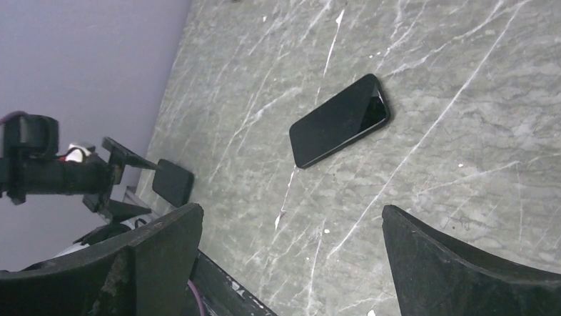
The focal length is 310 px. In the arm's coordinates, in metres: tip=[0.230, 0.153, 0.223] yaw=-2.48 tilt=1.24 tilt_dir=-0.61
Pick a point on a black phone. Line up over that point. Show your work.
Black phone: at (352, 114)
Spot straight below the gripper: (436, 231)
Offset right in the picture ≈ -0.081 m
Offset up in the picture ≈ 0.144 m
Picture right, in the arm's axes = (cos(yaw), sin(yaw)) = (cos(-2.48), sin(-2.48)) = (-0.789, -0.614)
Picture up, in the arm's axes = (-sin(yaw), cos(yaw)) = (0.614, -0.789)
Move = offset right * picture right + offset up * picture up = -0.081 * (-0.789, -0.614) + 0.144 * (0.614, -0.789) = (0.152, -0.064) m
Goal = tip + move = (0.230, 0.153) + (0.152, -0.064) = (0.382, 0.089) m
Length of the move = sqrt(0.152^2 + (-0.064)^2) = 0.165 m
Already lined up (within 0.02 m)? 0.165 >= 0.02, so no
